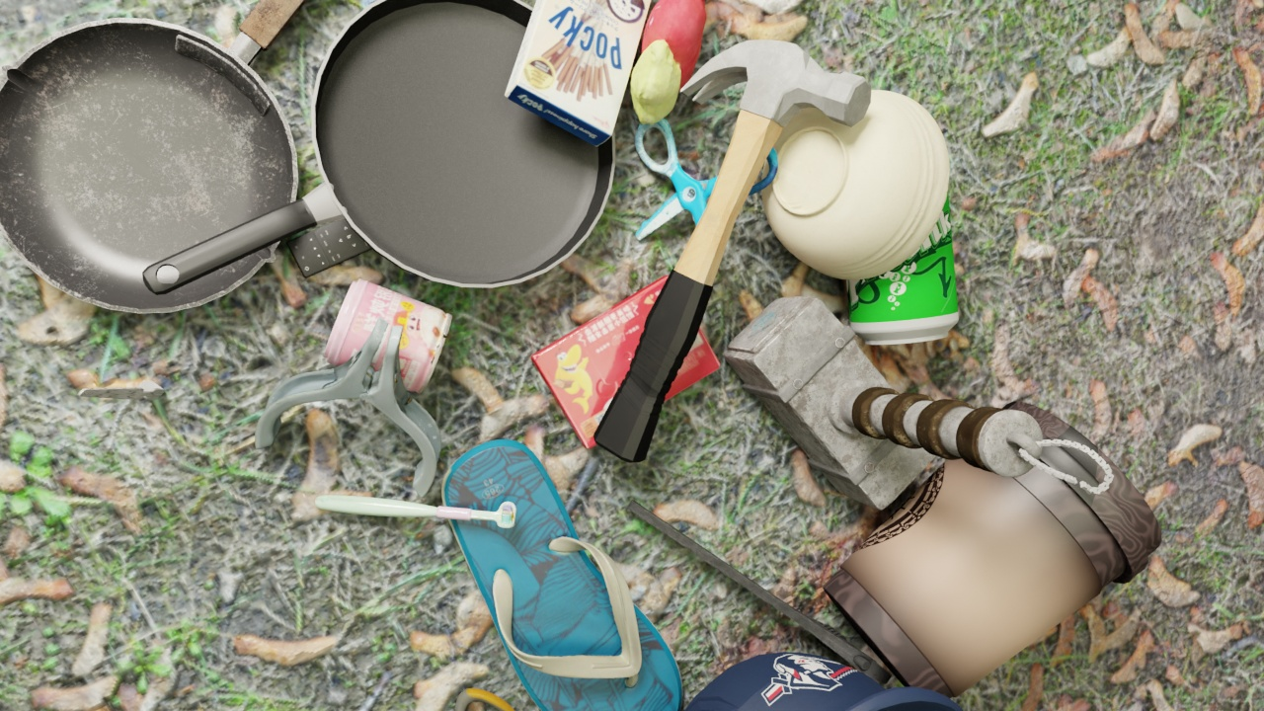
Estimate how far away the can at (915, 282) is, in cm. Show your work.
Edge pixels: (946, 200), (946, 336)
Physical size ≈ 11.4 cm
Apparent size = 336 − 200 = 136 px
Focal length ≈ 910 px
Depth = focal length × physical size / apparent size = 910 × 11.4 / 136 = 76.3 cm
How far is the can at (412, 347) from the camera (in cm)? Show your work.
Edge pixels: (334, 320), (439, 358)
Physical size ≈ 8.3 cm
Apparent size = √((439 − 334)² + (358 − 320)²) = 112 px
Depth = focal length × physical size / apparent size = 910 × 8.3 / 112 = 67.4 cm
